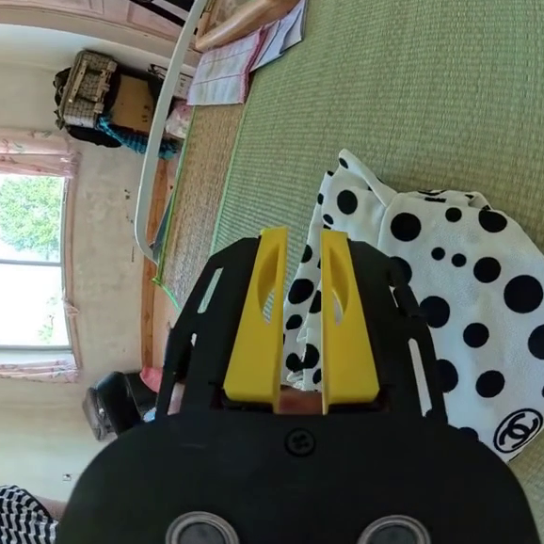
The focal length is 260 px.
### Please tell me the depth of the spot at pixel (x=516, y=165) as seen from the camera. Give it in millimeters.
It's roughly 143 mm from the lens.

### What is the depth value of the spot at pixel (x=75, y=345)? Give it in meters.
2.98 m from the camera.

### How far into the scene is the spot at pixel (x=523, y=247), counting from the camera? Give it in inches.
Roughly 5 in from the viewpoint.

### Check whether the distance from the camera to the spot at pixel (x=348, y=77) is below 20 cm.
nope

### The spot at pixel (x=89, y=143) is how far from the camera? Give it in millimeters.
2089 mm, roughly.

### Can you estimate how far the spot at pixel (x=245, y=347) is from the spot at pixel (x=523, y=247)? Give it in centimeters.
20 cm

